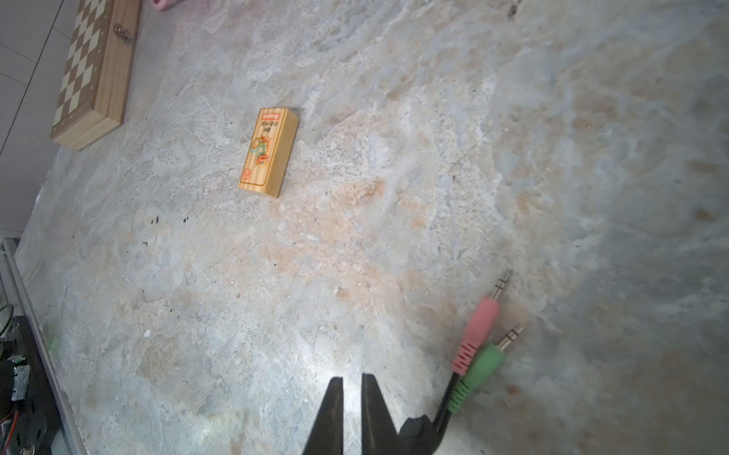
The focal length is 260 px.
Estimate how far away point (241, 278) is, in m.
0.194
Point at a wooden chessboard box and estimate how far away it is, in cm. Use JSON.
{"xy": [95, 86], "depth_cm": 31.1}
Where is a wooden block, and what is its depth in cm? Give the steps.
Location: (267, 160)
Opposite edges: (257, 192), (281, 107)
Size in pixels = √((281 − 257)² + (192 − 107)²) = 88 px
Real size ≈ 6.0 cm
Distance = focal length × real size / size in pixels = 260 × 6.0 / 88 = 17.7 cm
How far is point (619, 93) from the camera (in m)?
0.113
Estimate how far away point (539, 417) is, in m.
0.106
